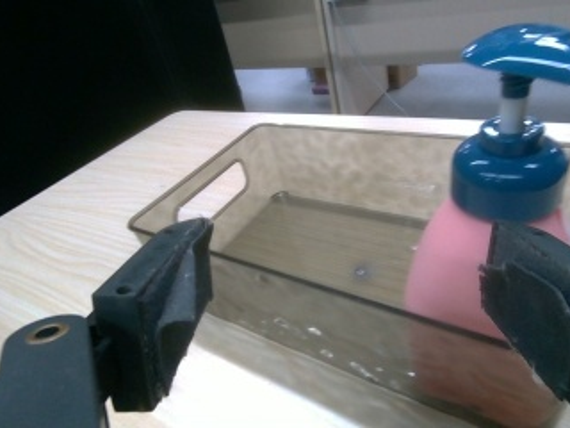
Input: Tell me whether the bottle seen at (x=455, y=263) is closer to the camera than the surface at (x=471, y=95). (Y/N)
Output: Y.
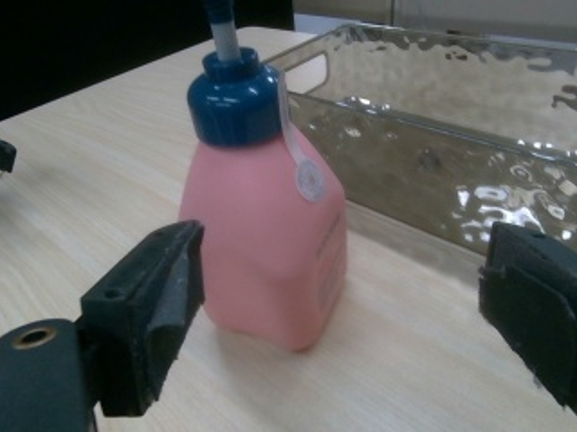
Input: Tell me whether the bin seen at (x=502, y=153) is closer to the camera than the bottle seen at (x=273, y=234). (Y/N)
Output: N.
